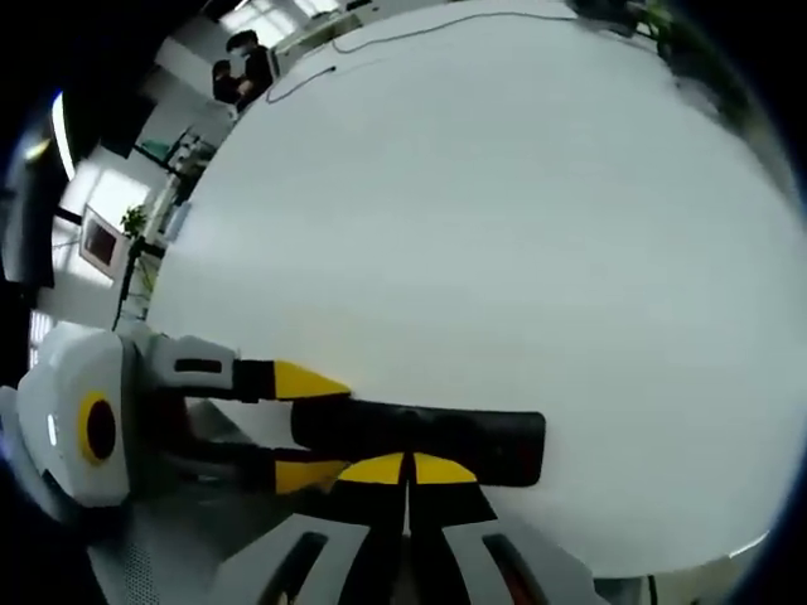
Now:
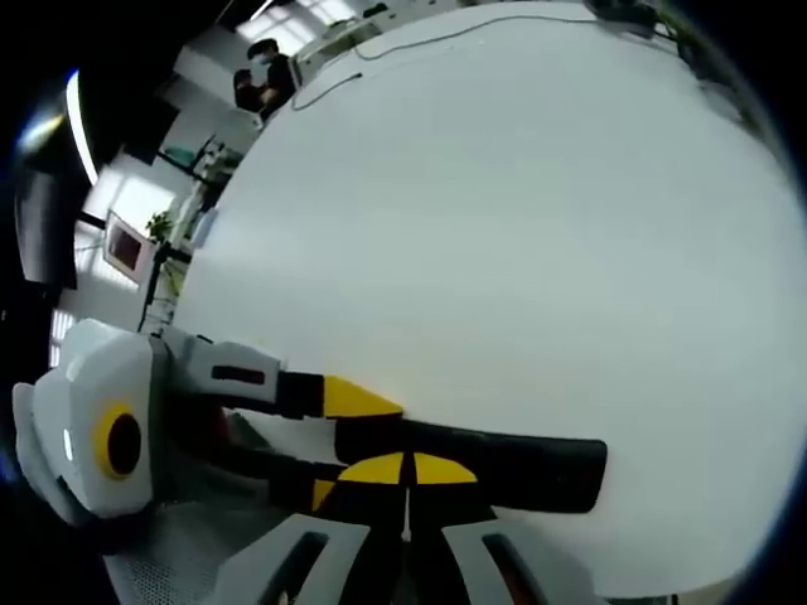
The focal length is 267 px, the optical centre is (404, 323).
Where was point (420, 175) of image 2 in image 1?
[379, 169]
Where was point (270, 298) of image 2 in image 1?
[236, 290]
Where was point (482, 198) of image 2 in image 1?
[435, 190]
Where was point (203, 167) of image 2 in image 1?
[178, 159]
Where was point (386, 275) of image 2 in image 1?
[341, 266]
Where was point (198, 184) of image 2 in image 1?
[172, 177]
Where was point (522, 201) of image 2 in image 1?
[475, 192]
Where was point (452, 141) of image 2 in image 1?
[412, 135]
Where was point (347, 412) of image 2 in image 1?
[297, 394]
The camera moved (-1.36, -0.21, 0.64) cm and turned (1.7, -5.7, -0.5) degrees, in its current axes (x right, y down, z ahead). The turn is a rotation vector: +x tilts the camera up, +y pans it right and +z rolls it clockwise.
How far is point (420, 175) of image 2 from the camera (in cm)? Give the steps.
In image 1: (379, 169)
Lens distortion: too large to triangulate
Estimated depth ≈ 19.3 cm
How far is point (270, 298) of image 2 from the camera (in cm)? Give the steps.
In image 1: (236, 290)
Lens distortion: too large to triangulate
Estimated depth ≈ 25.4 cm
